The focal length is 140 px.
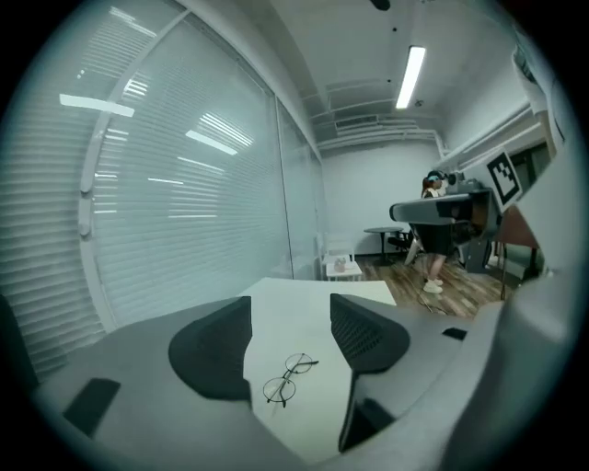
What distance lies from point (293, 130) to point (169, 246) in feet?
5.838

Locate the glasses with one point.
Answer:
[288, 376]

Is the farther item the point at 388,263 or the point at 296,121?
the point at 388,263

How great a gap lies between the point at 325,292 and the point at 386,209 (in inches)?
127.03

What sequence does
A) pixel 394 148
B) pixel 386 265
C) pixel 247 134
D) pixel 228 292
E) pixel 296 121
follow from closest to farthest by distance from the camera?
pixel 228 292
pixel 247 134
pixel 296 121
pixel 386 265
pixel 394 148

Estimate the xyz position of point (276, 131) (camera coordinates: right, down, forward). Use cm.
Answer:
(-15.5, -90.2, 106.9)

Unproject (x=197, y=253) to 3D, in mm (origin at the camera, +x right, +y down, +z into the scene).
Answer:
(-348, 78, 438)

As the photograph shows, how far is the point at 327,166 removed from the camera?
3.241 metres

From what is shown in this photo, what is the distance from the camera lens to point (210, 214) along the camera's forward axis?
50.1 cm

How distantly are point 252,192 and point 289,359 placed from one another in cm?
75.4

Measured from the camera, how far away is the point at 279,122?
1.111 meters

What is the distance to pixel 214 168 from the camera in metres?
0.521

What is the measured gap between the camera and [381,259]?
8.716 ft

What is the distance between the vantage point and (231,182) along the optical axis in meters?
0.610

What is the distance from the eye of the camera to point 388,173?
280.6cm

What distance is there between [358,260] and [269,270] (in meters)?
2.647

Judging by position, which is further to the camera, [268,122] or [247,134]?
[268,122]

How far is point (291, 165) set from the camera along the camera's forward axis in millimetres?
1323
